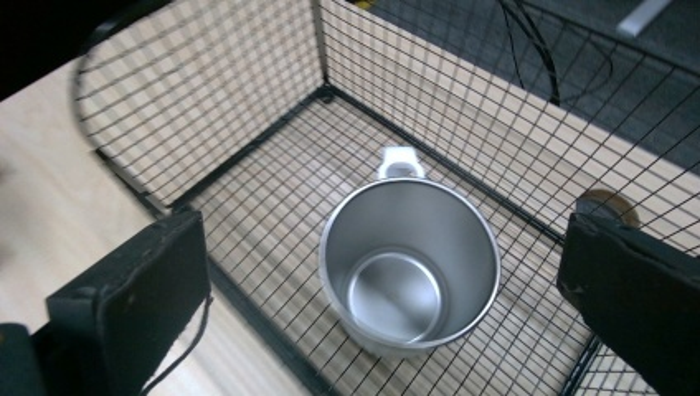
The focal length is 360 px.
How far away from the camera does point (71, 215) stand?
32.0 cm

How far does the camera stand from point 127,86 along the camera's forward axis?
1.294ft

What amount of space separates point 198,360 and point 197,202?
131 mm

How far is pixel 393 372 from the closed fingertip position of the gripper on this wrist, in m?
0.174

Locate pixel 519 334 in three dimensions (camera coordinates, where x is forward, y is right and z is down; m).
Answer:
(0.250, 0.119, 0.096)

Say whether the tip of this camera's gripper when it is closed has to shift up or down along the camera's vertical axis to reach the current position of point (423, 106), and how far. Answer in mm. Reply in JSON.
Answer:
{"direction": "up", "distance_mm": 97}

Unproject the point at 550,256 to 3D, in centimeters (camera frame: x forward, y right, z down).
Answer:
(27.7, 15.6, 4.6)

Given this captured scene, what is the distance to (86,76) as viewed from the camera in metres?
0.404

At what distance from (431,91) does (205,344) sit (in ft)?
0.995

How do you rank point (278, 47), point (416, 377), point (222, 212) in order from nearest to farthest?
point (416, 377) < point (222, 212) < point (278, 47)

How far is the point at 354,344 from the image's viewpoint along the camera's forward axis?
253mm

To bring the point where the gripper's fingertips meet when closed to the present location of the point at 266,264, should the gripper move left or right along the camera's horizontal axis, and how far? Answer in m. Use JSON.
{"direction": "left", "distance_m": 0.075}

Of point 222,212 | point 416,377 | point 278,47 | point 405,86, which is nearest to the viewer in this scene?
point 416,377

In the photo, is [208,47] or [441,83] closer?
[441,83]

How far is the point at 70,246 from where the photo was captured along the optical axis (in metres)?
0.306

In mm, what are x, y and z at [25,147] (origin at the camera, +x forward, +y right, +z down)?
(362, -329, -51)

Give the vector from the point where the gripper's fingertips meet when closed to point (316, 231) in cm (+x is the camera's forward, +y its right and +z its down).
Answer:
(18.6, -3.6, 2.2)

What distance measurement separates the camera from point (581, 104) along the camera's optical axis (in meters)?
1.019

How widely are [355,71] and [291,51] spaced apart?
83mm

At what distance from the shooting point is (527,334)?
252 millimetres

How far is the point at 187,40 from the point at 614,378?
520mm

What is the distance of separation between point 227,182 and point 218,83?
0.131 meters

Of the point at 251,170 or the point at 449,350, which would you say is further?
the point at 251,170

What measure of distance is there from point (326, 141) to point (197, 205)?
130 mm

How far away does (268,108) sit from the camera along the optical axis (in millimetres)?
368

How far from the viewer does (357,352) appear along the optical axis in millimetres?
250

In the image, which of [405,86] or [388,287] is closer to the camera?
[388,287]
